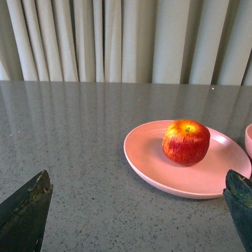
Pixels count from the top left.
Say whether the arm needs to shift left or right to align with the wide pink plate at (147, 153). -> right
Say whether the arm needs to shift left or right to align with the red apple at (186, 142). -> right
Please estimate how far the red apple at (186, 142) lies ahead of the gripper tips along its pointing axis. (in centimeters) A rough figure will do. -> 17 cm
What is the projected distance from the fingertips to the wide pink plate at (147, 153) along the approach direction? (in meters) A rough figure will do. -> 0.22 m
